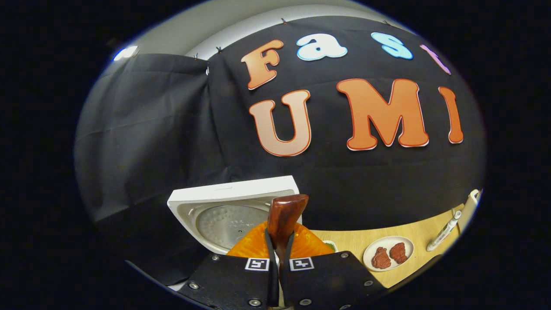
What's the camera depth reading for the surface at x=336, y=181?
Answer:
About 53.5 cm.
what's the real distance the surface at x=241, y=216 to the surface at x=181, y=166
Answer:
Around 56.6 cm.
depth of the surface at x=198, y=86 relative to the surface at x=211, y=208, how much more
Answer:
Around 51.9 cm, I think.
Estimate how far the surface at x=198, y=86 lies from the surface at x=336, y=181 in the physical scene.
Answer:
Somewhere around 100.9 cm.
